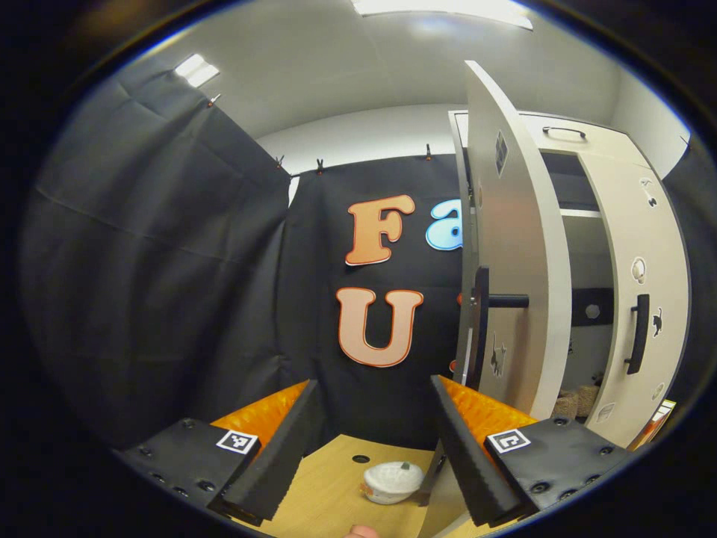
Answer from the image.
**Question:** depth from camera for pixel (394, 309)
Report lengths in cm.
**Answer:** 85.0 cm

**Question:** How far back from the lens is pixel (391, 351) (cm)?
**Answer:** 82.0 cm

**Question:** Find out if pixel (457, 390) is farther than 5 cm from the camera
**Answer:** Yes

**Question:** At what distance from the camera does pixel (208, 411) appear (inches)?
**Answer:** 20.6 in

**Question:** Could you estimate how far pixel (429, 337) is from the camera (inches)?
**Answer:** 31.0 in

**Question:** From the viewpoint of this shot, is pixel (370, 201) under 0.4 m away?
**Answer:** No

